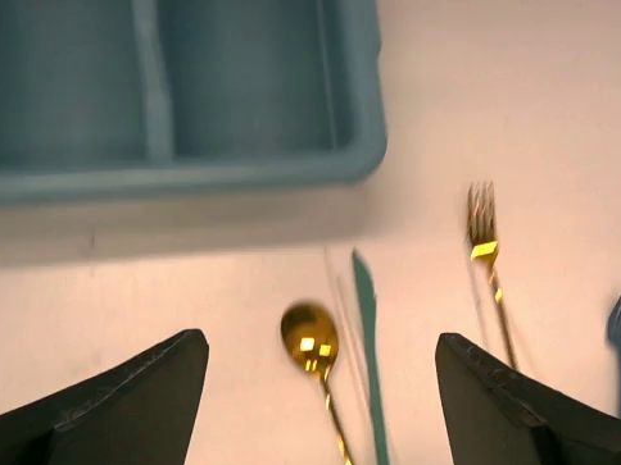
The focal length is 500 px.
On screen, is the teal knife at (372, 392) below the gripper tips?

Yes.

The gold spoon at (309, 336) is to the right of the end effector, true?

no

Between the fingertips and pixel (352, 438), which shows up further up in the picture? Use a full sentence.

In the picture, the fingertips appear further up.

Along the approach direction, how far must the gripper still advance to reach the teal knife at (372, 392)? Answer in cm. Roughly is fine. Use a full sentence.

In the pointing direction, the distance still to close between the jaws and the teal knife at (372, 392) is 9 cm.

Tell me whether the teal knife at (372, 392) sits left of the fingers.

no

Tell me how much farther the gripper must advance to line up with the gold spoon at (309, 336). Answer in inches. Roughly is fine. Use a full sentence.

The gold spoon at (309, 336) lies ahead of the gripper tips, along the gripper axis, by 5 in.

